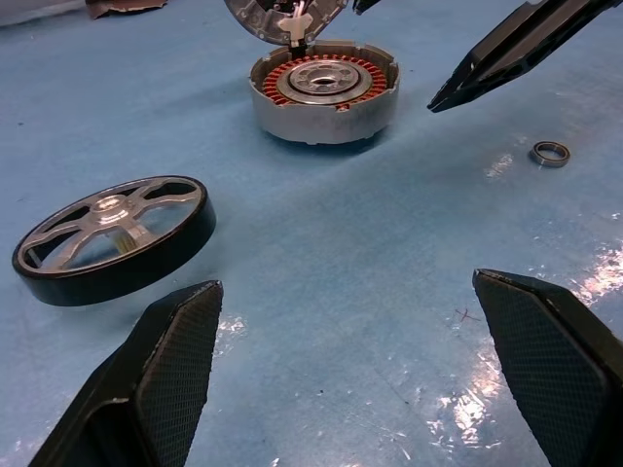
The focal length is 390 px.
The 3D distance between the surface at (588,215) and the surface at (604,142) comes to 7.0 centimetres.
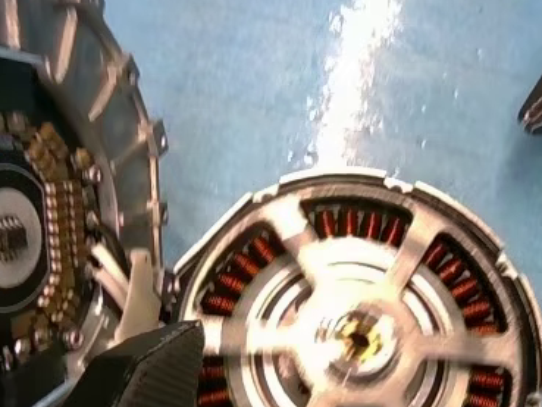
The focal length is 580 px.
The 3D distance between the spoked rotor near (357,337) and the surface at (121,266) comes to 5.9 centimetres.
